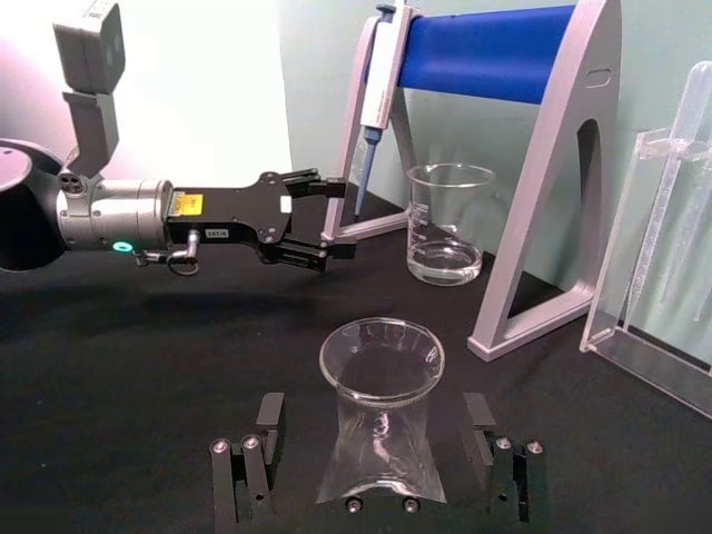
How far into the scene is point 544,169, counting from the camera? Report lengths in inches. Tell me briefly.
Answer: Along the camera's viewing axis, point 544,169 is 12.6 in out.
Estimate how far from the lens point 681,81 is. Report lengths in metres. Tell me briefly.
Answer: Point 681,81 is at a depth of 0.335 m.
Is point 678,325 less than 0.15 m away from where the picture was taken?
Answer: nope
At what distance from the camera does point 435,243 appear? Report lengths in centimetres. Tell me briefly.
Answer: In this image, the depth of point 435,243 is roughly 47.2 cm.
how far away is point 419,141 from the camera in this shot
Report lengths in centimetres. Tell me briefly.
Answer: The z-distance from the camera to point 419,141 is 63.1 cm.
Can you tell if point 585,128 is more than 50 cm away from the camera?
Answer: nope
